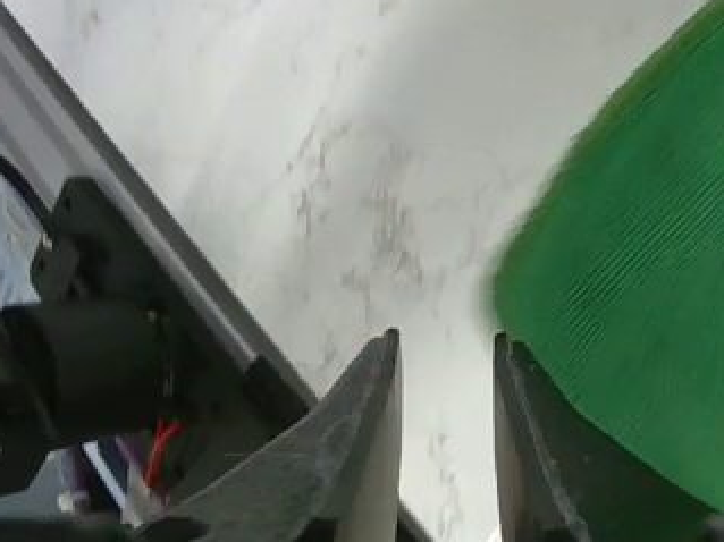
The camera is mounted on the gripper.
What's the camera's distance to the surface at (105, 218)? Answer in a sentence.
I'd estimate 17.2 inches.
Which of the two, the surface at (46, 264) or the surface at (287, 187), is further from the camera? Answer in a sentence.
The surface at (46, 264) lies farther out.
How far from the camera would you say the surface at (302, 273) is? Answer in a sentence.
That's 14.2 inches.
